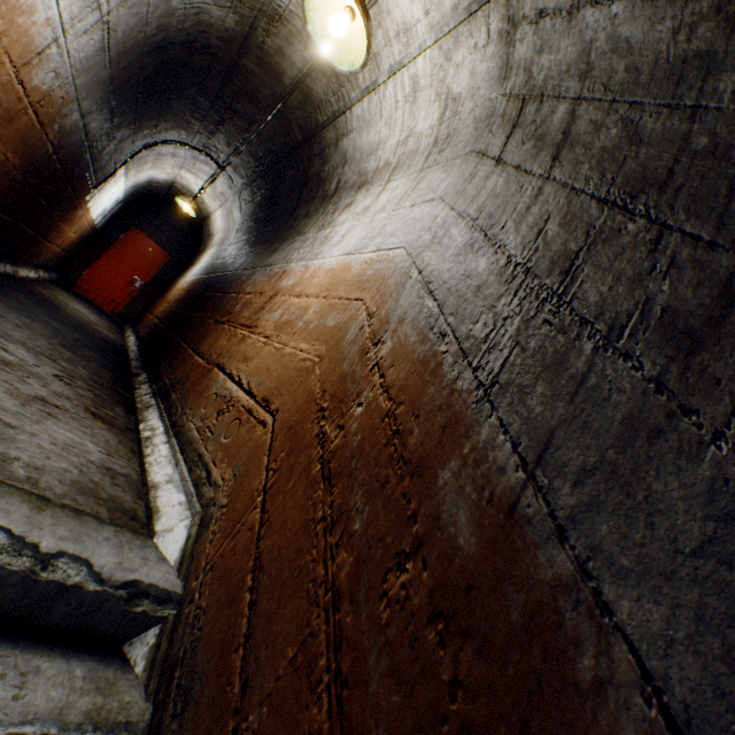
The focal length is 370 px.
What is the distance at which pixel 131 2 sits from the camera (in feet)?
7.48

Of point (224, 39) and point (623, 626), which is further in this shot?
point (224, 39)

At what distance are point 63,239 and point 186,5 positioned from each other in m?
4.88

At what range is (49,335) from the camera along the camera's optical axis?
3182mm

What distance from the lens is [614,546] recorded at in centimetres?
58

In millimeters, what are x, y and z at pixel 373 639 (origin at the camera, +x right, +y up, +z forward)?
(12, -534, 723)

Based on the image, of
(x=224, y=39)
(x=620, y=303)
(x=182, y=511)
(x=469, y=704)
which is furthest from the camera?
(x=224, y=39)

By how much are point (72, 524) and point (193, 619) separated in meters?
0.47

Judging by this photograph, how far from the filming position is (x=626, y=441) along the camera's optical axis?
65cm

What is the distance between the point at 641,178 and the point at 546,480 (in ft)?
2.82

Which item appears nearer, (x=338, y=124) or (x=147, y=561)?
(x=147, y=561)

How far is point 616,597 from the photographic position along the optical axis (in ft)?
1.77

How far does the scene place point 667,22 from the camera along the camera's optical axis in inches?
40.4

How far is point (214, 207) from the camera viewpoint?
721cm

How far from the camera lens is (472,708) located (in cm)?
57

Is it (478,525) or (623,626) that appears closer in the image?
(623,626)

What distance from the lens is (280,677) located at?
2.62 feet

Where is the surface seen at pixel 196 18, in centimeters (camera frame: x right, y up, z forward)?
(-133, 271, 286)

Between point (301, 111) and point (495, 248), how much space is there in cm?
331

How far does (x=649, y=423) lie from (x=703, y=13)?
1096 mm

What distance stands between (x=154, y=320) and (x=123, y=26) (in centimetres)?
465

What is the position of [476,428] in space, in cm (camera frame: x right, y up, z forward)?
(26, -15, 87)

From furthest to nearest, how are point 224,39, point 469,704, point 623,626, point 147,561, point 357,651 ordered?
point 224,39 → point 147,561 → point 357,651 → point 469,704 → point 623,626
